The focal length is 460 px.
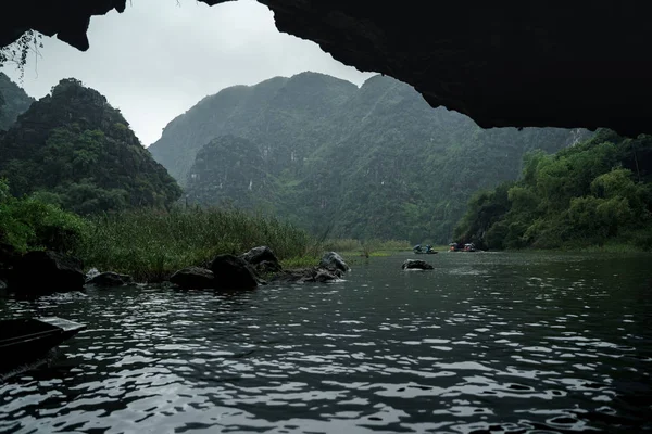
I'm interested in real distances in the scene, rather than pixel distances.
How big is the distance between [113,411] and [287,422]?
189cm

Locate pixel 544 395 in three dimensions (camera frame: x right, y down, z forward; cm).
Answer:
(247, 201, 523)

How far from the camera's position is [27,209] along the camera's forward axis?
63.6 feet

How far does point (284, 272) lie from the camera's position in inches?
840

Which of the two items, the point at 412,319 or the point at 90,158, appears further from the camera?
the point at 90,158

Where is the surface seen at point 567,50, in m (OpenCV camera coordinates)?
(8.56, -5.91, 16.44)

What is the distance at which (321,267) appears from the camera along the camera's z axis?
23.8m

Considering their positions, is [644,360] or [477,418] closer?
[477,418]

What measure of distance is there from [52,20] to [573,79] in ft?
64.3

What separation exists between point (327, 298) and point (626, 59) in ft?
44.2

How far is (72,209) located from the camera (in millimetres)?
52719

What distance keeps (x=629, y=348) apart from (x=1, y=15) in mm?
19596

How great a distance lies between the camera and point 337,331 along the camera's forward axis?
9258mm

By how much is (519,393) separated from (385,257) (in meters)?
49.4

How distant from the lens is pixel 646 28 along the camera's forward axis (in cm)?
1495

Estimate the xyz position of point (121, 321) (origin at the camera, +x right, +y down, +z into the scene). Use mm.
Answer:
(-4548, 2328, 10305)

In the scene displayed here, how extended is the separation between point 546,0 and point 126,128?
76.2 meters

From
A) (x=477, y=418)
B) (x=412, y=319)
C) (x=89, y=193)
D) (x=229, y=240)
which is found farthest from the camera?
(x=89, y=193)

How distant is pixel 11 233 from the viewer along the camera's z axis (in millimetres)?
17484

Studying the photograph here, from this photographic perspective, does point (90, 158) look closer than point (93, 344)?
No

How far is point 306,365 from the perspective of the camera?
676 centimetres

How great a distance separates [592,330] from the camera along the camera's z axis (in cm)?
889

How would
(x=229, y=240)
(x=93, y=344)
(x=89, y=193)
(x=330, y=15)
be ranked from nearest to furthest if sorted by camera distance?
(x=93, y=344) < (x=330, y=15) < (x=229, y=240) < (x=89, y=193)
